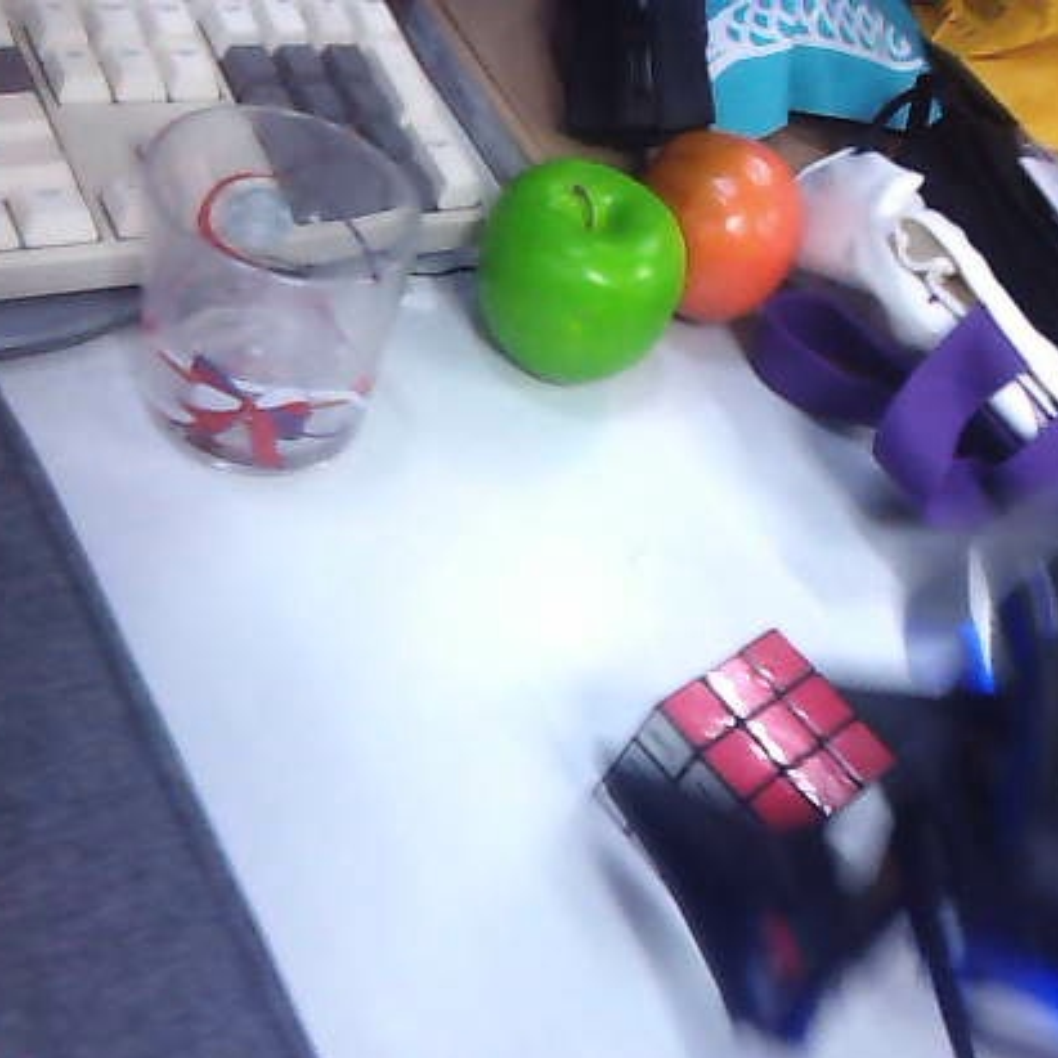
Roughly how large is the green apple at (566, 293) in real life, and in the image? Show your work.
Real size ≈ 8.1 cm
Endpoints: (529, 369), (625, 175)
Apparent size = √((625 − 529)² + (369 − 175)²) = 216 px
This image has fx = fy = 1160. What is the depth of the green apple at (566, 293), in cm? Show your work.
Distance from the camera = focal length × real size ÷ apparent size = 1160 × 8.1 ÷ 216 = 43.5 cm
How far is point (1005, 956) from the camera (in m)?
0.297
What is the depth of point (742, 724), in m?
0.342
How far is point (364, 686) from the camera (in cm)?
36.7
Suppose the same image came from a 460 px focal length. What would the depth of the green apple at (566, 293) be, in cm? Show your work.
Distance from the camera = focal length × real size ÷ apparent size = 460 × 8.1 ÷ 216 = 17.2 cm
